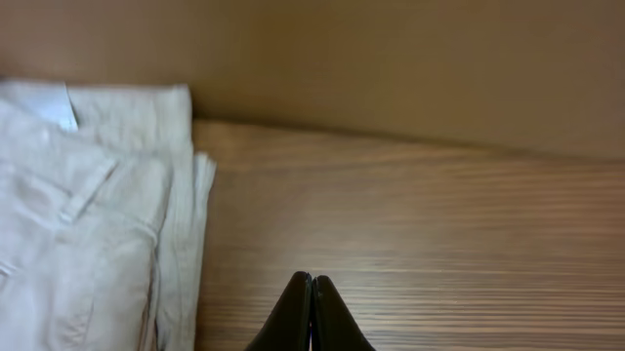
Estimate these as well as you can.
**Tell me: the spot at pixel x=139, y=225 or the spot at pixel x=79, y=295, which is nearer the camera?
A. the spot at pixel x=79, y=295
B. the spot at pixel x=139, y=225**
A. the spot at pixel x=79, y=295

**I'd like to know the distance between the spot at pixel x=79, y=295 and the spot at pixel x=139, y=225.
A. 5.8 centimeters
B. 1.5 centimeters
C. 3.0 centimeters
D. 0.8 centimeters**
A. 5.8 centimeters

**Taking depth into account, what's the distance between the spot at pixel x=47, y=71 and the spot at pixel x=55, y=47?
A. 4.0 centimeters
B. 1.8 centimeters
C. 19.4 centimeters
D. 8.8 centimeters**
A. 4.0 centimeters

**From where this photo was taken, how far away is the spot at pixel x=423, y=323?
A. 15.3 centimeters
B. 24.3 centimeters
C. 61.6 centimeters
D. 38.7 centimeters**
B. 24.3 centimeters

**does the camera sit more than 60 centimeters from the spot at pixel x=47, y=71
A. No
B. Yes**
A. No

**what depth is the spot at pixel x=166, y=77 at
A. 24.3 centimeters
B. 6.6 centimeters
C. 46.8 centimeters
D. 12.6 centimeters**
A. 24.3 centimeters

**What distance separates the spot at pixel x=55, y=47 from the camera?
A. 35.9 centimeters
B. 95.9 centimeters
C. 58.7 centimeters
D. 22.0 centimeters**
D. 22.0 centimeters

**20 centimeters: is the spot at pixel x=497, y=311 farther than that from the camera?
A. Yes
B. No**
A. Yes

